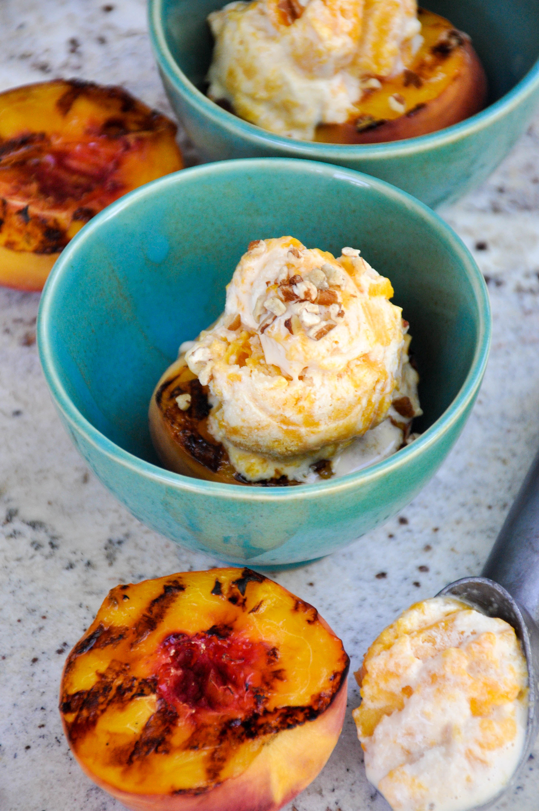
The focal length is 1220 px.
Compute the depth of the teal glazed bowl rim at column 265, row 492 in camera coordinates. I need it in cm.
30.1 centimetres
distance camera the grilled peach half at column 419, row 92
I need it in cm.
38.0 centimetres
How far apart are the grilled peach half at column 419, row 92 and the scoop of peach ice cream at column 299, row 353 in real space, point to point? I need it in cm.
11.2 centimetres
